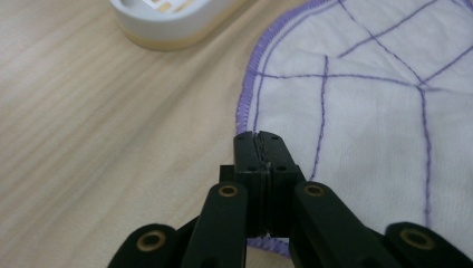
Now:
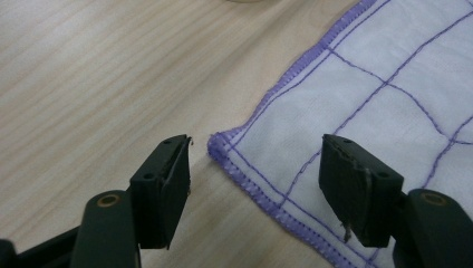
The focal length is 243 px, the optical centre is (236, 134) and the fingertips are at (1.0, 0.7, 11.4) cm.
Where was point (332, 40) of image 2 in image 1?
[258, 65]
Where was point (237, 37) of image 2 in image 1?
[165, 88]
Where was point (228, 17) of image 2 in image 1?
[154, 67]
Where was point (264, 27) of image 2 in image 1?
[192, 75]
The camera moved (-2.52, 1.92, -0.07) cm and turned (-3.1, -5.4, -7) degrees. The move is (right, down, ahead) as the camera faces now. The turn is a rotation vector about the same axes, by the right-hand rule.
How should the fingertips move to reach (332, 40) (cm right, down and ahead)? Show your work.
In image 1: (258, 65)
Lens distortion: small
Corrected for the turn = (258, 65) rotated by (3.1, 5.4, 7) degrees = (291, 54)
Shift in x = 291 - 332 = -41 px
Pixels from centre = 291 - 236 = 55 px
Depth = (focal length * move right - pixels from centre * move ahead) / shift = (243 * (-2.52) - 55 * (-0.07)) / (-41) = (-612.36 - (-3.85)) / (-41) = -608.51 / (-41) = 14.8 cm
Right of the camera = (x - centre x) * depth / focal length = (332 - 236) * 14.8 / 243 = 5.8 cm
Down from the camera = (y - centre y) * depth / focal length = (40 - 134) * 14.8 / 243 = -5.7 cm
From the fingertips = (right, down, depth) - fingertips = (5.8, -5.7, 14.8) - (1.0, 0.7, 11.4) = (4.8, -6.4, 3.4) cm
Between the fingers? no
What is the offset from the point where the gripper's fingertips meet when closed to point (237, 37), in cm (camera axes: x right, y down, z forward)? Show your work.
In image 1: (165, 88)
Lens distortion: small
Corrected for the turn = (165, 88) rotated by (3.1, 5.4, 7) degrees = (195, 69)
Shift in x = 195 - 237 = -42 px
Pixels from centre = 195 - 236 = -41 px
Depth = (focal length * move right - pixels from centre * move ahead) / shift = (243 * (-2.52) - (-41) * (-0.07)) / (-42) = (-612.36 - 2.87) / (-42) = -615.23 / (-42) = 14.6 cm
Right of the camera = (x - centre x) * depth / focal length = (237 - 236) * 14.6 / 243 = 0.1 cm
Down from the camera = (y - centre y) * depth / focal length = (37 - 134) * 14.6 / 243 = -5.8 cm
From the fingertips = (right, down, depth) - fingertips = (0.1, -5.8, 14.6) - (1.0, 0.7, 11.4) = (-0.9, -6.5, 3.2) cm
Between the fingers? no
